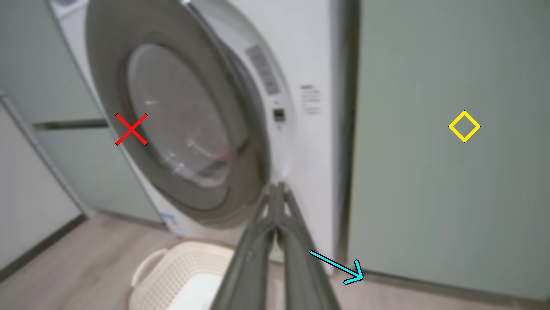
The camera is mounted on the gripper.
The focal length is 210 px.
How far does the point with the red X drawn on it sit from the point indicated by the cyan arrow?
Around 28.8 in, point to point.
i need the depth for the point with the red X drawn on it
Roughly 20.4 in from the viewpoint.
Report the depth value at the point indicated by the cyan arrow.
Looks like 23.2 in.
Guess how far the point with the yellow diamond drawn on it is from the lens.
Depth: 11.4 in.
